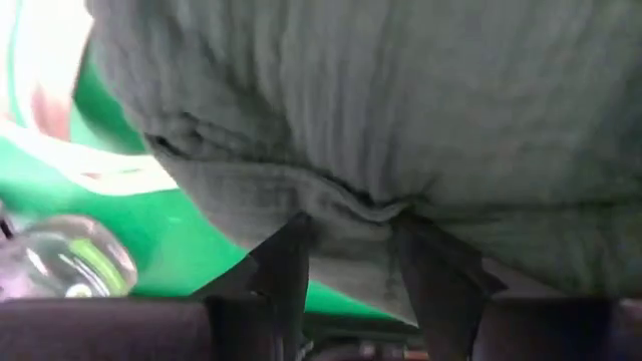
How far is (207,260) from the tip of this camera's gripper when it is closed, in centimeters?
16.3

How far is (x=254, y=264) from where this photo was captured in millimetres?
70

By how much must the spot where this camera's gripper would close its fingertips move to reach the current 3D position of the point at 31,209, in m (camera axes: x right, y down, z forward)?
(-0.212, 0.000, 0.116)

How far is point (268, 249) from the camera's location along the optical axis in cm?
7.8

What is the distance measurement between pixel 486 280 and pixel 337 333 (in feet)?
0.676

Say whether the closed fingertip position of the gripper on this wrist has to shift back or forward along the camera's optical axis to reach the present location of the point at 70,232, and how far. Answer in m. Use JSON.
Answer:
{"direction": "forward", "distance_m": 0.111}

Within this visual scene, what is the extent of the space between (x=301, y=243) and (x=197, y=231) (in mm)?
154

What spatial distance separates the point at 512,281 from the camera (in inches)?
2.55

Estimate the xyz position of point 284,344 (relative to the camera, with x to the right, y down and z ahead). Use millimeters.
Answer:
(-8, 38, 76)

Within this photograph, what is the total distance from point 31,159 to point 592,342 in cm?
27.6

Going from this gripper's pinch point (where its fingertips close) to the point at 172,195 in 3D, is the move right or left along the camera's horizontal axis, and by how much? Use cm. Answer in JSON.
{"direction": "left", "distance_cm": 10.6}

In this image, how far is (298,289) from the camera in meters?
0.091

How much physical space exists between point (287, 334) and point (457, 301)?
41 mm

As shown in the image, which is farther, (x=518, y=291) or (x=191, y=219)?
(x=191, y=219)

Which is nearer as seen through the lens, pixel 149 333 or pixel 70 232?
pixel 149 333

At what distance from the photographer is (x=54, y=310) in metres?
0.034

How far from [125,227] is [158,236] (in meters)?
0.024

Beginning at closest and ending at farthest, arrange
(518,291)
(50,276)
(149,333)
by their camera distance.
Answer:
(149,333), (518,291), (50,276)

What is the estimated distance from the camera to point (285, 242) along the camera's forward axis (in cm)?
8.3

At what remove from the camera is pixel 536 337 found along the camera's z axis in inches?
1.87

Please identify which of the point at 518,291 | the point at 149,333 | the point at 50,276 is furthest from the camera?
the point at 50,276

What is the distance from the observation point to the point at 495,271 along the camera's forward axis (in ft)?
0.226

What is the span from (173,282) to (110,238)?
56 mm

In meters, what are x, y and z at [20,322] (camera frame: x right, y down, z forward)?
(-0.031, 0.015, 0.034)

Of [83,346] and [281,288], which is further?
[281,288]

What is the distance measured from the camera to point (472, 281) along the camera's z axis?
64 mm

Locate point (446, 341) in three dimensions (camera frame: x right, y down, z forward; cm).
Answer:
(2.9, 3.6, 7.3)
